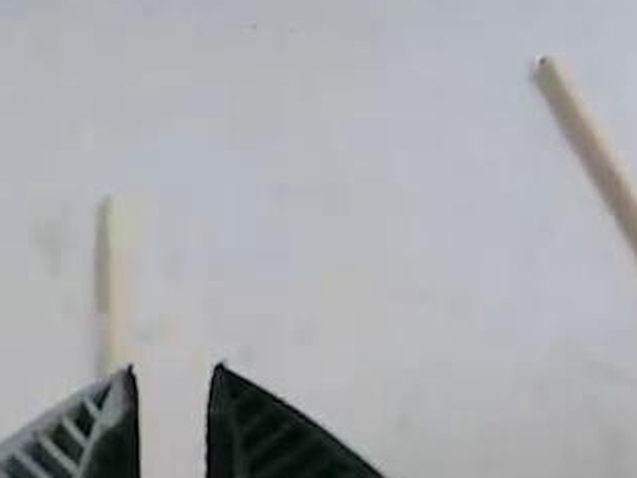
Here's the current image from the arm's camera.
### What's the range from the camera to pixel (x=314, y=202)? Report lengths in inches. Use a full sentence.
Pixel (x=314, y=202) sits 11.1 inches from the camera.

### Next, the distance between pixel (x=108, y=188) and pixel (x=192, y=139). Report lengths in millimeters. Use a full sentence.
In the real scene, pixel (x=108, y=188) and pixel (x=192, y=139) are separated by 32 millimeters, point to point.

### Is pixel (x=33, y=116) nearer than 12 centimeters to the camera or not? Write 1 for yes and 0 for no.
0

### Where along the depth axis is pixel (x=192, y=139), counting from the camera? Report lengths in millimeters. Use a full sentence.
Looking through the camera, pixel (x=192, y=139) is about 288 millimeters away.

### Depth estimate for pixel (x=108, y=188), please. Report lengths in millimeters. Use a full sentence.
The estimated depth of pixel (x=108, y=188) from the camera is 274 millimeters.

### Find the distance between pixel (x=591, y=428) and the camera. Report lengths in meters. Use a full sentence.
The distance between the lens and pixel (x=591, y=428) is 0.255 meters.

